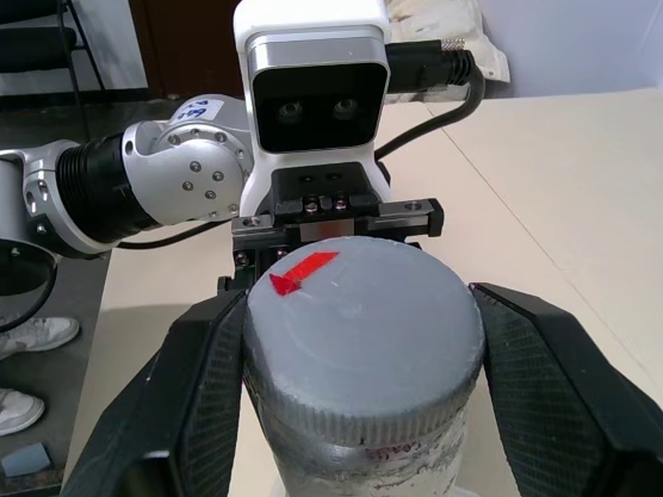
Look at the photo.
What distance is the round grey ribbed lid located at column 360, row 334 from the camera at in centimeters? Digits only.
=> 8.9
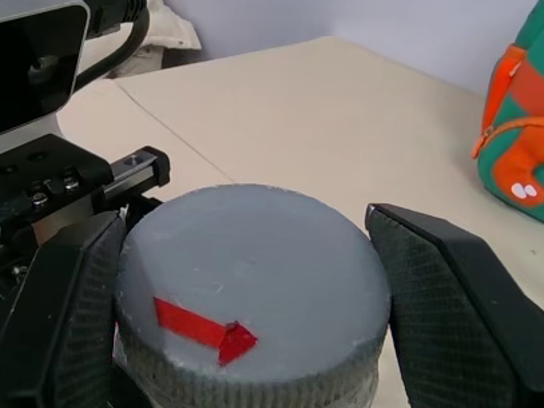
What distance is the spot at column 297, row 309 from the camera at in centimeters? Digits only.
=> 8.6
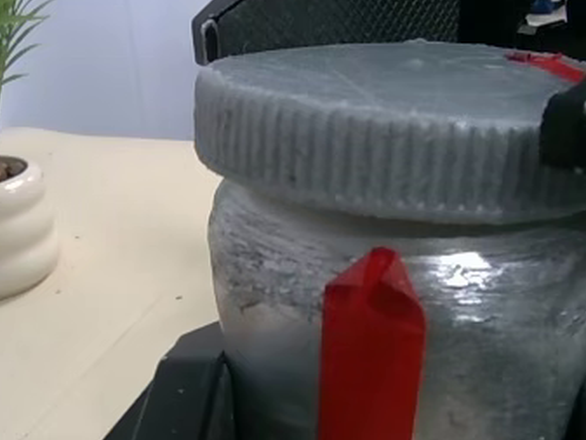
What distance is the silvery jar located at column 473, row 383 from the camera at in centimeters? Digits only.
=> 6.2
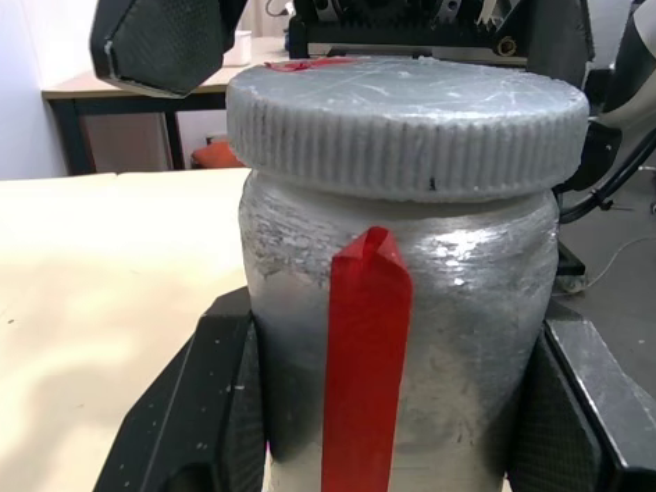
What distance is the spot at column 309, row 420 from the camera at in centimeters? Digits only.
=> 7.3
